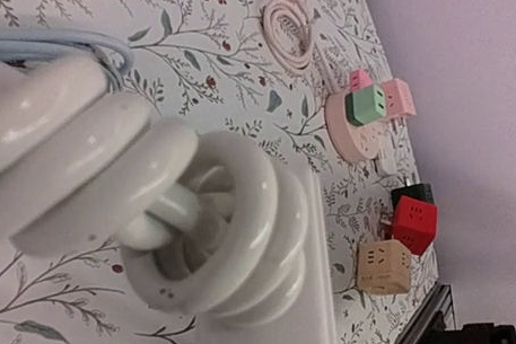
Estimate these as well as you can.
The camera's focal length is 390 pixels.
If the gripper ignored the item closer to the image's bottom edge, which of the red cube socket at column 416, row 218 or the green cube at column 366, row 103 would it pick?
the green cube
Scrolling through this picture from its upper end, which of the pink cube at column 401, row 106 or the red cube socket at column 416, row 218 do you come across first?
the pink cube
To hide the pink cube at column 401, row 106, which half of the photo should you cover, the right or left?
right
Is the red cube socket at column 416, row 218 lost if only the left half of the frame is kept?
yes
